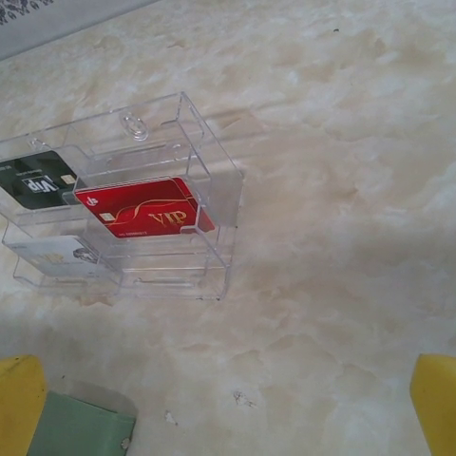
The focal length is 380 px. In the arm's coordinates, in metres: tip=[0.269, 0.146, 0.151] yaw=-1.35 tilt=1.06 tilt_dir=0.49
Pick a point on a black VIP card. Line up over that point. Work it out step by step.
Black VIP card: pixel (37, 180)
Where the gripper would land: (338, 417)
Gap right in the picture ≈ -0.193 m
Gap up in the picture ≈ 0.171 m
Picture right, in the arm's axes = (cos(yaw), sin(yaw)) = (cos(-1.35), sin(-1.35)) = (0.219, -0.976)
Picture up, in the arm's axes = (-sin(yaw), cos(yaw)) = (0.976, 0.219)
Move = gap right × picture right + gap up × picture up = -0.193 × (0.219, -0.976) + 0.171 × (0.976, 0.219) = (0.125, 0.226) m
Goal = tip + move = (0.269, 0.146) + (0.125, 0.226) = (0.394, 0.372) m
Distance to move = √(0.125² + 0.226²) = 0.258 m
Lined up already (within 0.02 m)? 0.258 ≥ 0.02, so no
